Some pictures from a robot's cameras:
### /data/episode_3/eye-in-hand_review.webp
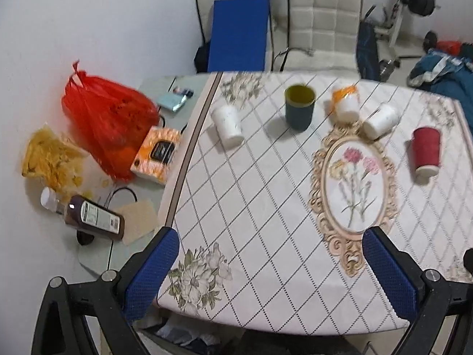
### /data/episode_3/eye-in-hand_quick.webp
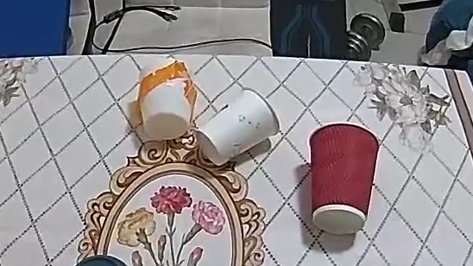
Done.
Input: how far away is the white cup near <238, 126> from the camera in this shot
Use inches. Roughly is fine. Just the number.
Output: 25
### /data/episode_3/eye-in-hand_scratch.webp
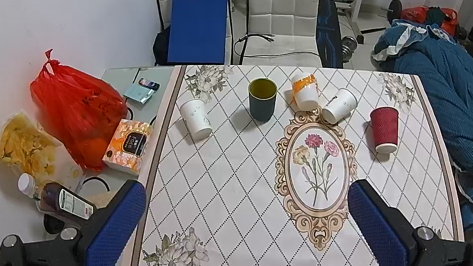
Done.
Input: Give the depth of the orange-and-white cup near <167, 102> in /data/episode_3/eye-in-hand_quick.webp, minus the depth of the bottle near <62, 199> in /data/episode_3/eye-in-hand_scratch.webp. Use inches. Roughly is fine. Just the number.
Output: 11
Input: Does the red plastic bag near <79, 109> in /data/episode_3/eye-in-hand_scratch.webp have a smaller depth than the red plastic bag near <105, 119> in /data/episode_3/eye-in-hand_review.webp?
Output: no
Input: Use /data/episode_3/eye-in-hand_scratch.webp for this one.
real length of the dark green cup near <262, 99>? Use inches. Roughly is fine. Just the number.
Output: 5
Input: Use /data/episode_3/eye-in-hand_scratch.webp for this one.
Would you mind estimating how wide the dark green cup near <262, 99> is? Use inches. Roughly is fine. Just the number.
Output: 3
